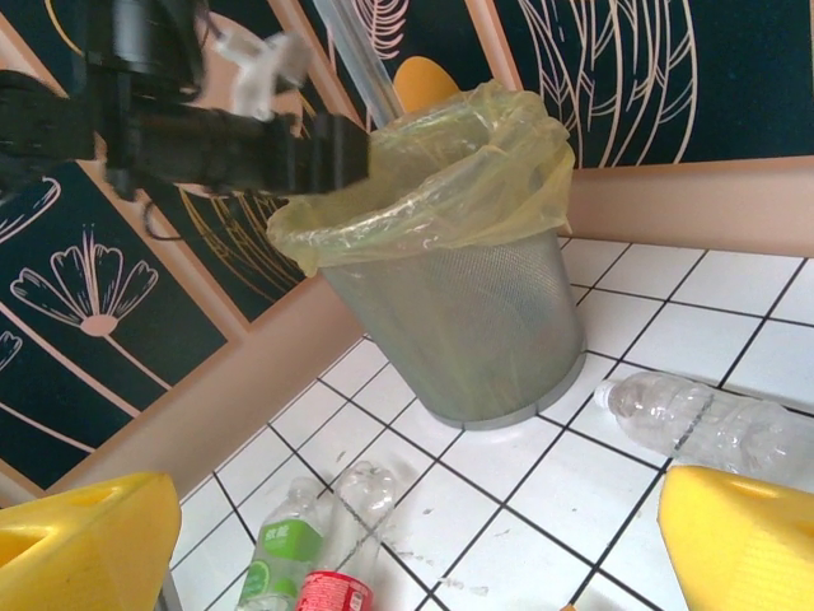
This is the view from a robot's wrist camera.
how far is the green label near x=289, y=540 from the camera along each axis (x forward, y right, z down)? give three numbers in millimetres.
(479, -112, 220)
